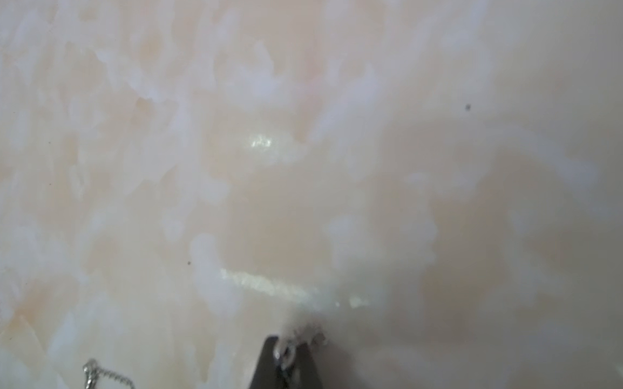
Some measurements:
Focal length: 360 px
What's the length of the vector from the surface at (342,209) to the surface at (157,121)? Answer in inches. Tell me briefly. ~3.0 in
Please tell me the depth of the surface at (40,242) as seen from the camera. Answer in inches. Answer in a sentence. The surface at (40,242) sits about 6.3 in away.
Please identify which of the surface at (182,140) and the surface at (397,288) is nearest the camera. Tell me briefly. Looks like the surface at (397,288).
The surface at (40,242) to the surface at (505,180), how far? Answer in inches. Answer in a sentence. I get 7.3 in.
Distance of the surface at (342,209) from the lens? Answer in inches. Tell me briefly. About 3.8 in from the camera.
